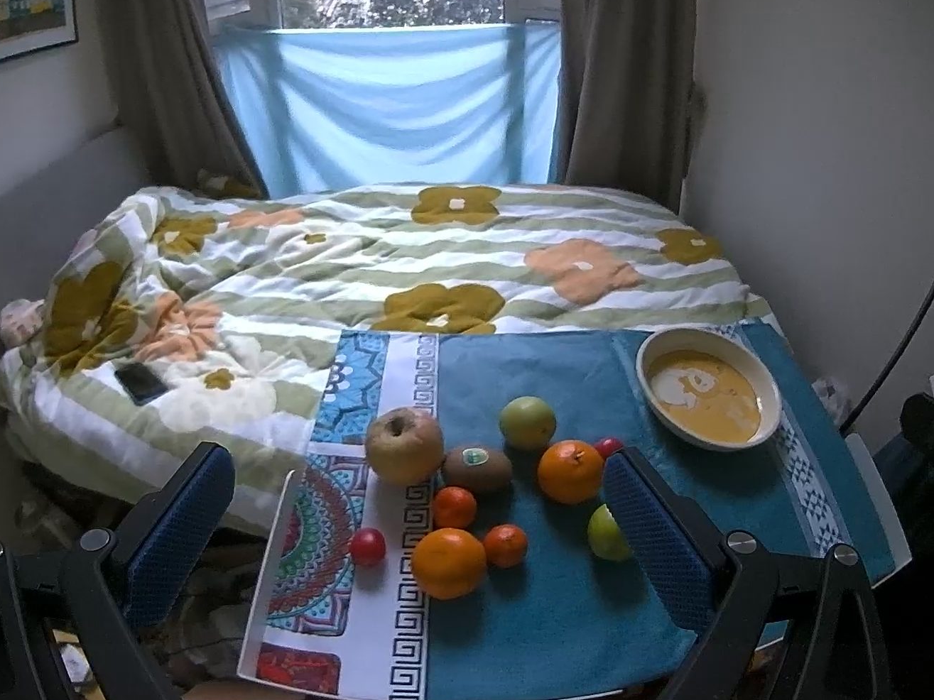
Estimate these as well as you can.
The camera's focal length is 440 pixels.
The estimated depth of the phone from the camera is 76.3 centimetres.
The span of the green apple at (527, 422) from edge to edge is 5.5 centimetres.
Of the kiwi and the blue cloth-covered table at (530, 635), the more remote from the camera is the kiwi.
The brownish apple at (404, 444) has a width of 6.7 centimetres.
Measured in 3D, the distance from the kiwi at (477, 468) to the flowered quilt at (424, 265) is 75.3 centimetres.
